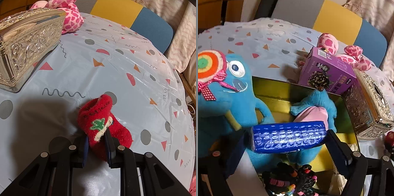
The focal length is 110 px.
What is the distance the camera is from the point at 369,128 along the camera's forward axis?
0.194 metres

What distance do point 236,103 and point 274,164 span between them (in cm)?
9.2

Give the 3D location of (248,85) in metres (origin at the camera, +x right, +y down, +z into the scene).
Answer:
(-0.068, -0.019, 0.153)

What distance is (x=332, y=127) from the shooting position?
190 mm

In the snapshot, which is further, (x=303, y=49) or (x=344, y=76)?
(x=303, y=49)

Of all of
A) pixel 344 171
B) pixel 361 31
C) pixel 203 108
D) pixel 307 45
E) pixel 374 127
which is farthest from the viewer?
pixel 361 31

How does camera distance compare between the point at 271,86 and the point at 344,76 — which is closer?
the point at 271,86

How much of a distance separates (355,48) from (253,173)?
430 millimetres

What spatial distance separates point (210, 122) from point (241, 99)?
0.049 meters

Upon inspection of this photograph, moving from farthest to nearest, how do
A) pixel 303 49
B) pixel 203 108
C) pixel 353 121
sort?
1. pixel 303 49
2. pixel 353 121
3. pixel 203 108

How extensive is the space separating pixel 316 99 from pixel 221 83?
14.9 centimetres

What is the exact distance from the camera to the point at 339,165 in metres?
0.074

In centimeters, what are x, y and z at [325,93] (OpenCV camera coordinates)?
(5.3, -0.8, 20.2)

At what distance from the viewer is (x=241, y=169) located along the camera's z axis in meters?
0.087

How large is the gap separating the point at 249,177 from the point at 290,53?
1.319 feet

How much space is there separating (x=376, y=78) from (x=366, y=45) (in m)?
0.455

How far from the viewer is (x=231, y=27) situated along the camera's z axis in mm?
454

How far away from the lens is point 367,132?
20.4cm

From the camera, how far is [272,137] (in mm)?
89

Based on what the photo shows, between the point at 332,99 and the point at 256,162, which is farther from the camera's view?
the point at 332,99

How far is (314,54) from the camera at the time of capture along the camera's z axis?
22.6 cm

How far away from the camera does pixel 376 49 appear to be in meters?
0.799

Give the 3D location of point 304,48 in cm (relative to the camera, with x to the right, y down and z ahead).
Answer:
(4.2, -22.4, 47.9)
